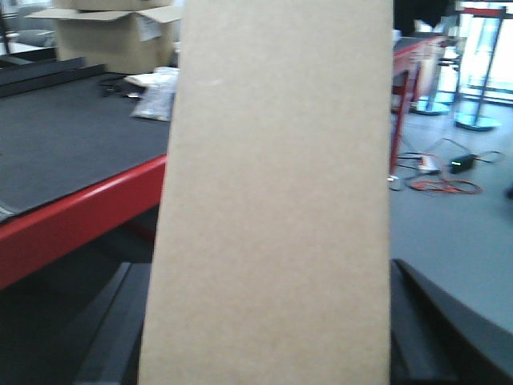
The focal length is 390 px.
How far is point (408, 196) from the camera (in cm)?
227.9
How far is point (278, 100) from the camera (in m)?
0.086
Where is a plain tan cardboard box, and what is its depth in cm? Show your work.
Location: (269, 285)
Edges: (163, 191), (387, 193)
Size in pixels = √((387 - 163)² + (193 - 191)²) = 224 px
Physical size ≈ 4.7 cm
Distance = focal length × physical size / size in pixels = 390 × 4.7 / 224 = 8.2 cm
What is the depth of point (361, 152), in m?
0.084
